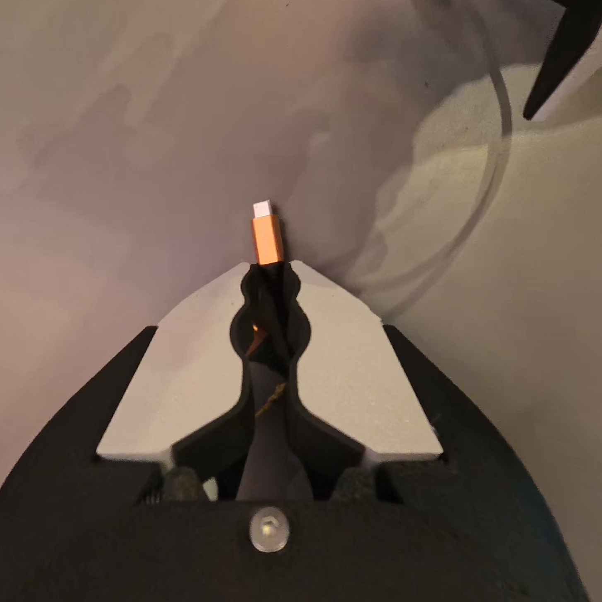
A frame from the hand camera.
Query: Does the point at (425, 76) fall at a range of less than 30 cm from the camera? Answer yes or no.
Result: yes
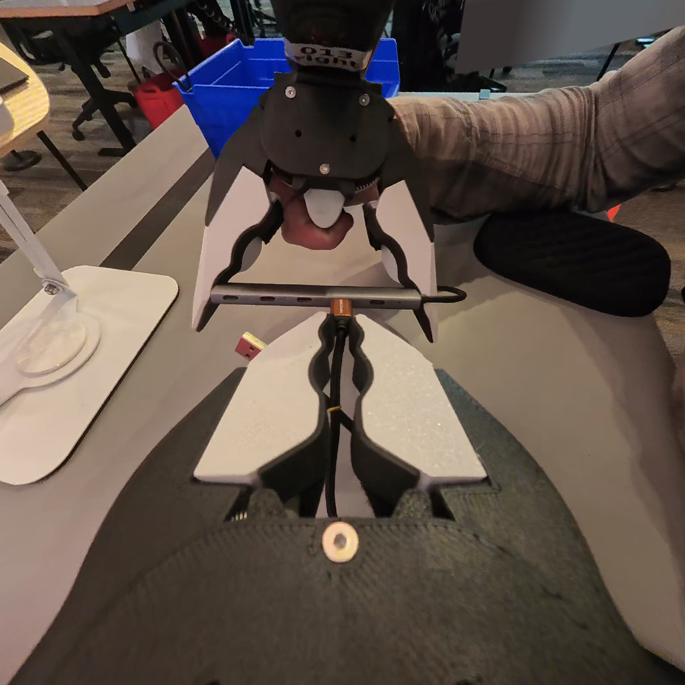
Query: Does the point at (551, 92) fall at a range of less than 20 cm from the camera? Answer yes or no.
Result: no
